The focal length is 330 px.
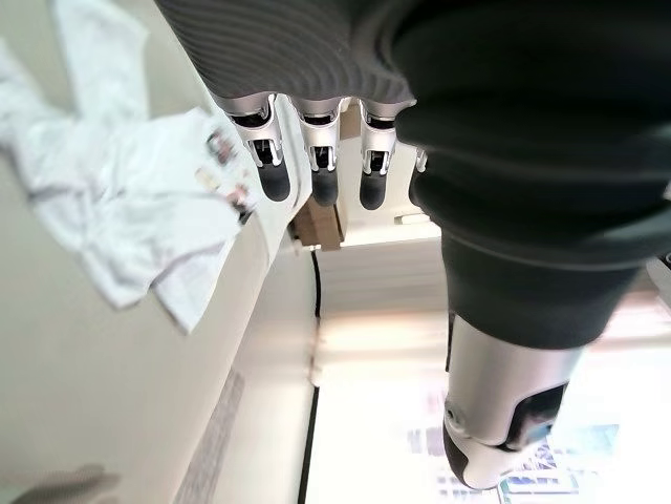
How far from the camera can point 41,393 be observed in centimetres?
27.9

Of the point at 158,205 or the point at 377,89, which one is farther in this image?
the point at 158,205

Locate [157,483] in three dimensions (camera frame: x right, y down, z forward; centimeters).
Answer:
(-23.8, 26.8, 41.1)

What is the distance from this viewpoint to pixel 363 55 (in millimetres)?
62

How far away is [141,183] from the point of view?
342mm

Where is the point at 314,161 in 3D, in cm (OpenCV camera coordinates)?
(-1.4, -5.1, 15.1)

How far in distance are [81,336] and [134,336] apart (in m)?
0.055

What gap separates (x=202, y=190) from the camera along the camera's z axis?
0.403 m

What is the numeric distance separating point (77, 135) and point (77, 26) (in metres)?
0.110

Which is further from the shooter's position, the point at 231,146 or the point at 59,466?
the point at 231,146

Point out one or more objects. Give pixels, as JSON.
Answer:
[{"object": "shirt", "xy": [116, 211]}]

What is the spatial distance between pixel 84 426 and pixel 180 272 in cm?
17.8

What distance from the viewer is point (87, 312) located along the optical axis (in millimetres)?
308

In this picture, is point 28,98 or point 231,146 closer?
point 28,98

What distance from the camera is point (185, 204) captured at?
37.2 cm

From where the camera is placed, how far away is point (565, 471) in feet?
5.904

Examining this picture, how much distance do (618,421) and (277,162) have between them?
8.381 ft

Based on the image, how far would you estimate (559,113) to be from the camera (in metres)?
0.041
